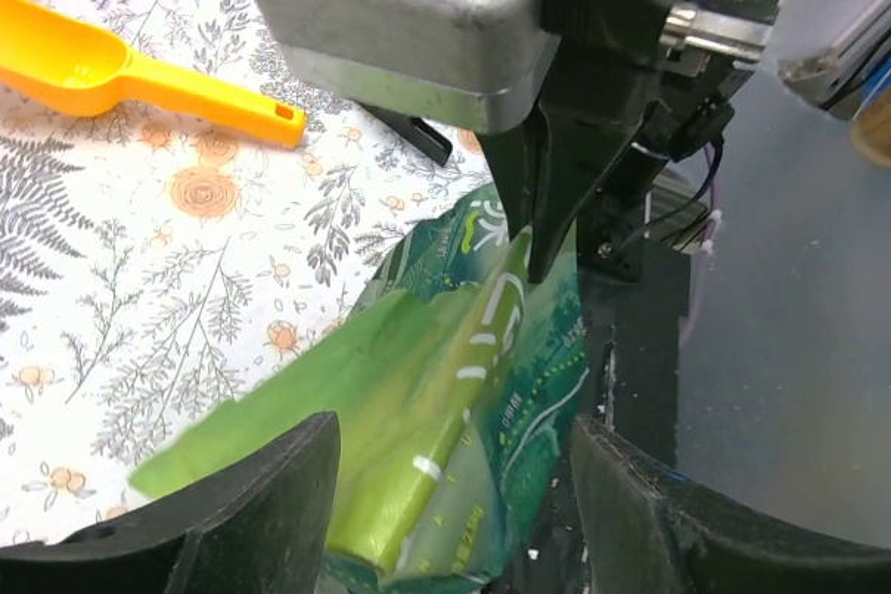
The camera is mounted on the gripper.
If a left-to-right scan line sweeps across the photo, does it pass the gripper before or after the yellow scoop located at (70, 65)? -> after
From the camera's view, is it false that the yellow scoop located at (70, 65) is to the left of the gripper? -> no
